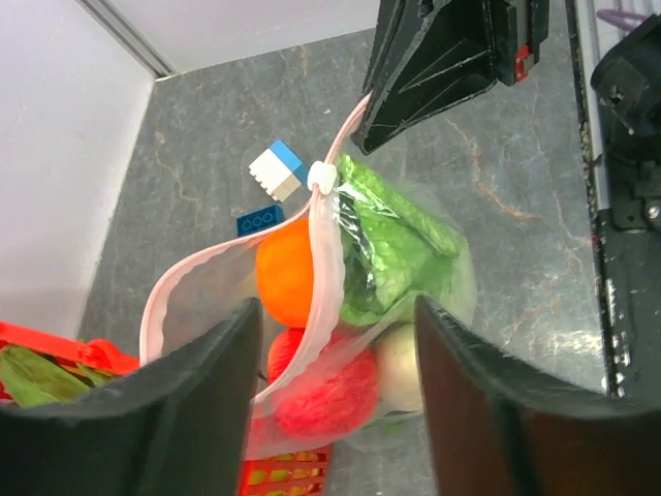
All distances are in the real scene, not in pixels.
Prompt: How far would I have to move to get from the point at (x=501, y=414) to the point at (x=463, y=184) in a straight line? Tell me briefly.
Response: The distance is about 19.5 inches.

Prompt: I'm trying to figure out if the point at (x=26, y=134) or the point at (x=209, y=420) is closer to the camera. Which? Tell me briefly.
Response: The point at (x=209, y=420), by the look of it.

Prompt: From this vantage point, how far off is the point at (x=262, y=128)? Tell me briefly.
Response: Depth: 27.4 inches.

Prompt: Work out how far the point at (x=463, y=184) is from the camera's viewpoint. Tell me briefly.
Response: It's 21.0 inches away.

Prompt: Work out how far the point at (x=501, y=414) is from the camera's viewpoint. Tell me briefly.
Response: About 2.6 inches from the camera.

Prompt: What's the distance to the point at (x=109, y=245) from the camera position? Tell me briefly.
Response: Close to 28.8 inches.

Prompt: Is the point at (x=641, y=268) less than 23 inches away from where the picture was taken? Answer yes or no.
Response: Yes.

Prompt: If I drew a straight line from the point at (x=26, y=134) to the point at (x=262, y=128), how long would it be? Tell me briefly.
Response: roughly 13.4 inches

